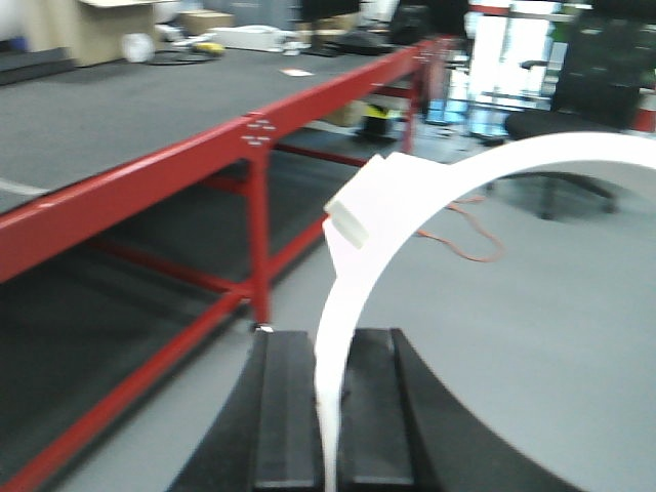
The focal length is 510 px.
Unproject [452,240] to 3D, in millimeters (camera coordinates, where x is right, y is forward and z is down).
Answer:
(552, 2294, 46)

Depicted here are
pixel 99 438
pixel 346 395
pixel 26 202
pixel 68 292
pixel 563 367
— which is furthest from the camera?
pixel 68 292

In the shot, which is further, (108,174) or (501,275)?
(501,275)

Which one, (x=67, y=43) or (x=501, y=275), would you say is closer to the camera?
(x=67, y=43)

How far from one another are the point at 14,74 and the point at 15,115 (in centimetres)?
38.1

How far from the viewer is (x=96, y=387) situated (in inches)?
59.49

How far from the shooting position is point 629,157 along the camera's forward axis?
3.97 inches

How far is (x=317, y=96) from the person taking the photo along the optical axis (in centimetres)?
146.7

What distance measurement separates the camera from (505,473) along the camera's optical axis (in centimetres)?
6.8

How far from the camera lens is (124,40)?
175.8 cm

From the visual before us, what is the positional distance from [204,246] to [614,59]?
6.899 feet

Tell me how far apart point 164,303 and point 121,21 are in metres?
0.990

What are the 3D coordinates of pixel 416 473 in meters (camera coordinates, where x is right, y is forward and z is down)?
(0.013, 0.075, 0.036)

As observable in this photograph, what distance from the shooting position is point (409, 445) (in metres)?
0.081

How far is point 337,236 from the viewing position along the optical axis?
0.166 meters

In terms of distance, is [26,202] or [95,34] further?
[95,34]

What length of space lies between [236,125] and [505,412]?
3.557 feet

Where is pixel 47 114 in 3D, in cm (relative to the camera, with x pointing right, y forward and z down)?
(-62.6, 112.4, -25.7)

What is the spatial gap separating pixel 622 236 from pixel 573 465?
139.0cm

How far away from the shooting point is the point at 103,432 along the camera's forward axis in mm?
1376

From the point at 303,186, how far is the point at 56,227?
198.8 cm

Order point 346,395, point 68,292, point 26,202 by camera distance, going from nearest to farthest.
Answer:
point 346,395 → point 26,202 → point 68,292

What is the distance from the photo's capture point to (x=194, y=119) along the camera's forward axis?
1.153m
